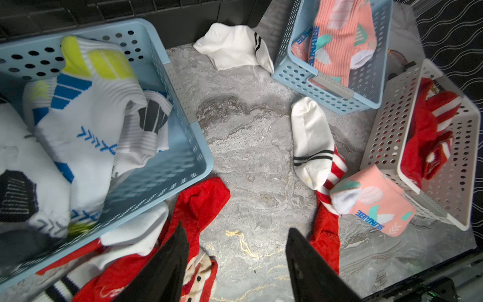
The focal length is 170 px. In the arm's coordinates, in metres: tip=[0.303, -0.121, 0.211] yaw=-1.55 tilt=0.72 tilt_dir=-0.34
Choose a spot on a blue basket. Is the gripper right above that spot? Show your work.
Blue basket: at (180, 166)
Spot straight below the gripper: (203, 201)
Error right in the image ≈ -0.039 m
Error up in the image ≈ 0.052 m
Image right, in the arm's axes = (cos(yaw), sin(yaw)) = (cos(-1.55), sin(-1.55)) = (0.021, -1.000)
Image up, in the arm's axes = (-sin(yaw), cos(yaw)) = (1.000, 0.021)
Move = error right × image right + error up × image up = -0.039 × (0.021, -1.000) + 0.052 × (1.000, 0.021) = (0.051, 0.040) m
Target = tip + move = (0.303, -0.121) + (0.051, 0.040) = (0.354, -0.081) m
Distance to move = √(0.051² + 0.040²) = 0.065 m
Lined up (within 0.02 m)? 0.065 ≥ 0.02, so no
